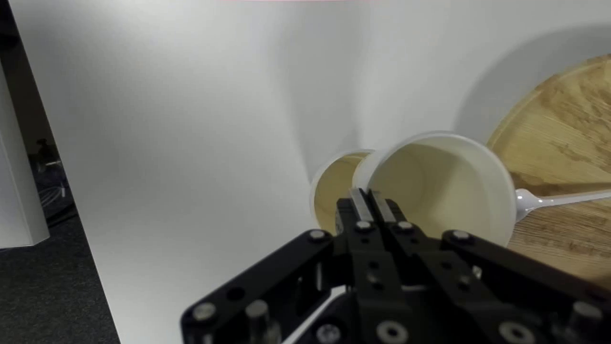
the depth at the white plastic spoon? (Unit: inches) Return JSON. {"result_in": 13.4}
